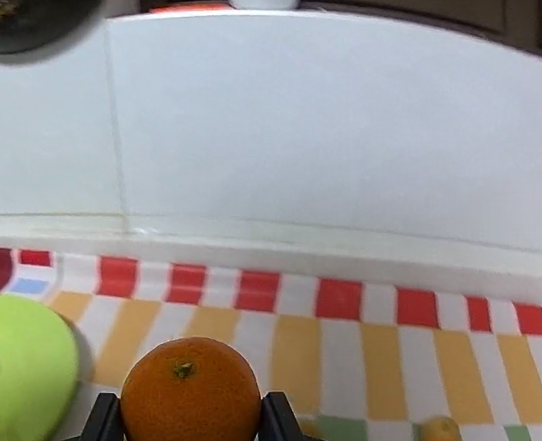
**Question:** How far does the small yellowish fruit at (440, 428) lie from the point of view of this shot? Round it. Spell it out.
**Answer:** twenty-two centimetres

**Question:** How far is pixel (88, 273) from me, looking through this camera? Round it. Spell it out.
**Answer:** thirty-eight centimetres

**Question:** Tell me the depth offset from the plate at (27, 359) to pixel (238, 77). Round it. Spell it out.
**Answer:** seven centimetres

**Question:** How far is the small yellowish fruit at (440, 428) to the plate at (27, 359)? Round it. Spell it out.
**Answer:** thirty centimetres

